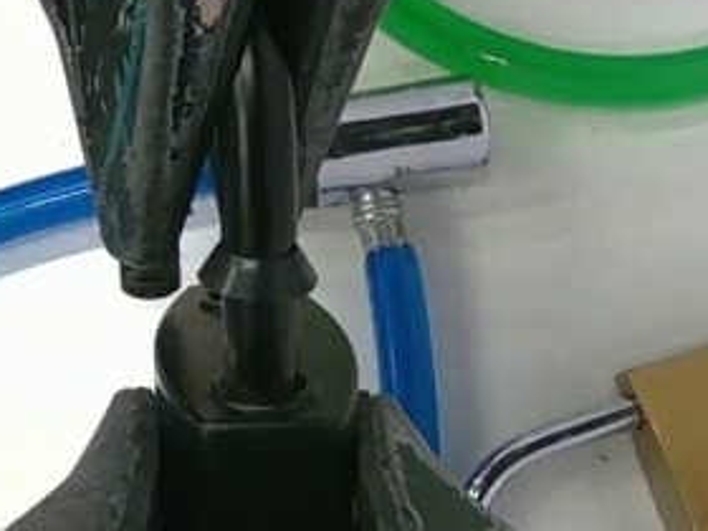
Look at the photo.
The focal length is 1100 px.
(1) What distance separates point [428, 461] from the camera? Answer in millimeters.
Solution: 116
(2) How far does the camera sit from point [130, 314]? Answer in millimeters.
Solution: 246
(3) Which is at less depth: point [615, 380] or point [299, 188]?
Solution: point [299, 188]
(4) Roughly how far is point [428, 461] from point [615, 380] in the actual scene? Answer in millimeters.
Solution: 143
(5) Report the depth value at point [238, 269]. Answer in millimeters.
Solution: 119
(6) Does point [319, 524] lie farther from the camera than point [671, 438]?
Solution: nope
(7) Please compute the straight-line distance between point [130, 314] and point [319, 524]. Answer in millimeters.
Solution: 135
